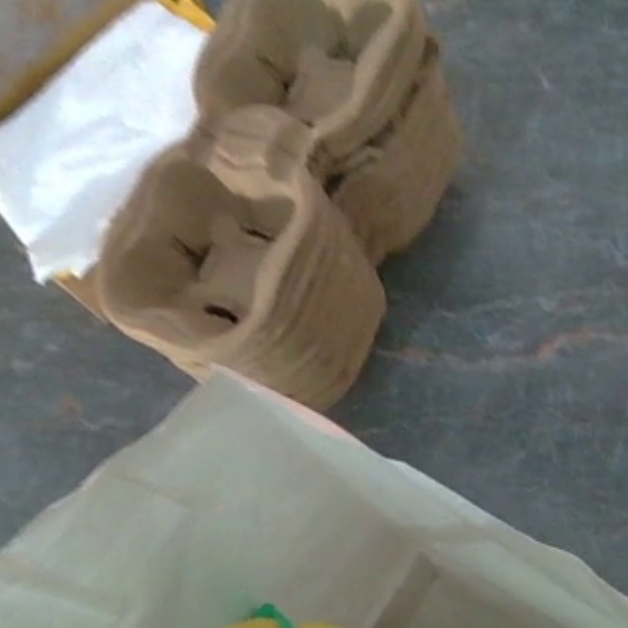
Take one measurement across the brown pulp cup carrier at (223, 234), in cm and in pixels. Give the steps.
Physical size ~ 14.3 cm
Edges: (140, 181), (375, 330)
Apparent size = sqrt((375 - 140)**2 + (330 - 181)**2) = 278 px
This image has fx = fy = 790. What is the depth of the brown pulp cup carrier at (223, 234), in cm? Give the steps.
Distance from the camera = focal length * physical size / apparent size = 790 * 14.3 / 278 = 40.6 cm
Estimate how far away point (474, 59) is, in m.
0.539
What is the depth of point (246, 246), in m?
0.403
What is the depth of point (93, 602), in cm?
21.3
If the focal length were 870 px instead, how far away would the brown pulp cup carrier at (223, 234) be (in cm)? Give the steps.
Distance from the camera = focal length * physical size / apparent size = 870 * 14.3 / 278 = 44.8 cm
